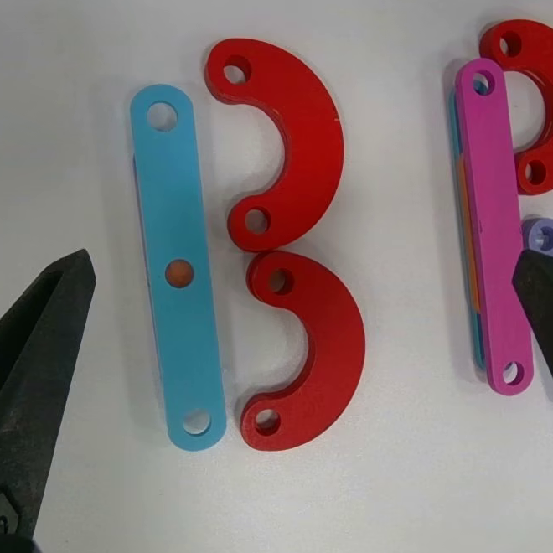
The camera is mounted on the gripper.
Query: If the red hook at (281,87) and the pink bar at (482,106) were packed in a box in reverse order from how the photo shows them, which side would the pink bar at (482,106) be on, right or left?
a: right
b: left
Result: b
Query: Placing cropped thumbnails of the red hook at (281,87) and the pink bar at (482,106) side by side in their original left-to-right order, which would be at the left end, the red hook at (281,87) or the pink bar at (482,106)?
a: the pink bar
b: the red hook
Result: b
